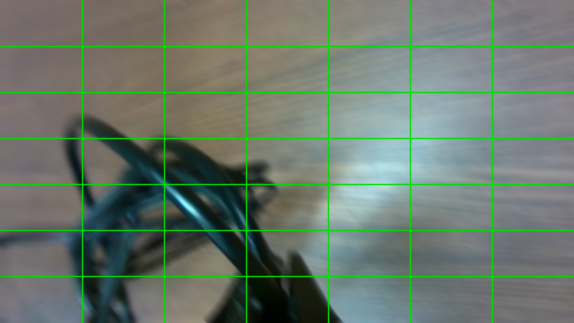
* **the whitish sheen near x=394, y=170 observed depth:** 25.6 centimeters.
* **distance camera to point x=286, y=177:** 29.2 centimeters.
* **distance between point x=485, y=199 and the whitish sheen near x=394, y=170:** 7.2 centimeters.
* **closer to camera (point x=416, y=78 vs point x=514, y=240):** Point x=514, y=240.
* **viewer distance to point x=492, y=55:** 23.8 centimeters.
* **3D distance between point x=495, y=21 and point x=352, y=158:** 16.3 centimeters.
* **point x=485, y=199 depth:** 23.0 centimeters.
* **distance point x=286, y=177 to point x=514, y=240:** 19.3 centimeters.
